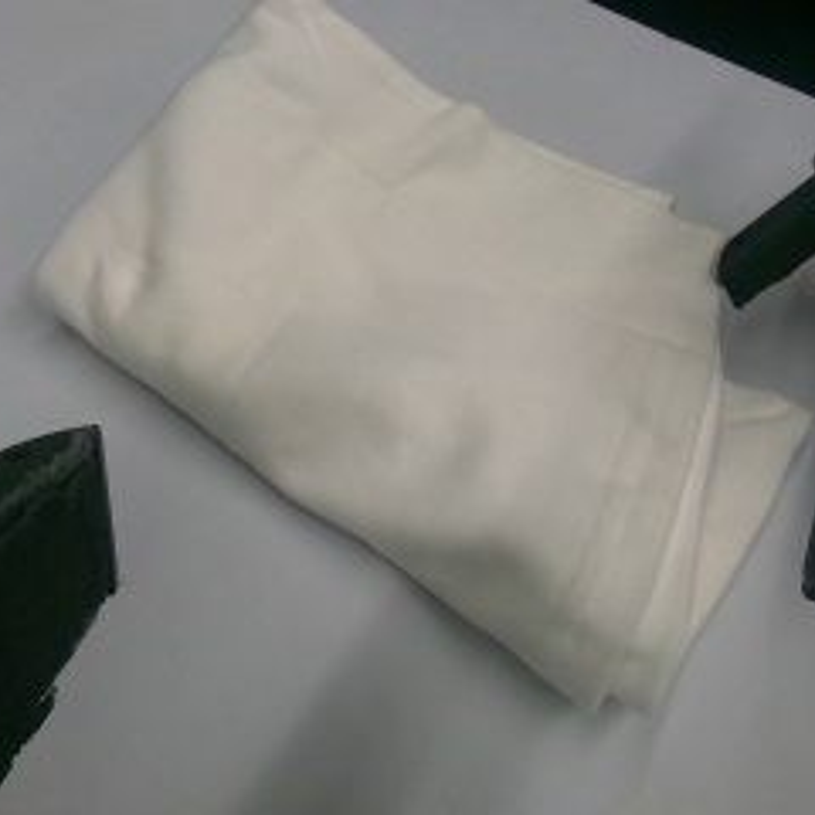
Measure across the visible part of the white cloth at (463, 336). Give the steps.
Physical size: about 19.9 cm
Edge pixels: (157, 116), (750, 542)
Size in pixels = sqrt((750 - 157)^2 + (542 - 116)^2) = 730 px
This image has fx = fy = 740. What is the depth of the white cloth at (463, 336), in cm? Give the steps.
Depth = focal length * physical size / size in pixels = 740 * 19.9 / 730 = 20.2 cm
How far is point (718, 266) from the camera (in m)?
0.225
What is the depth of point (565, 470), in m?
0.171
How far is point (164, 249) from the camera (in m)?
0.191
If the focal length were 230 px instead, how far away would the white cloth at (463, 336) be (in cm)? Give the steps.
Depth = focal length * physical size / size in pixels = 230 * 19.9 / 730 = 6.3 cm
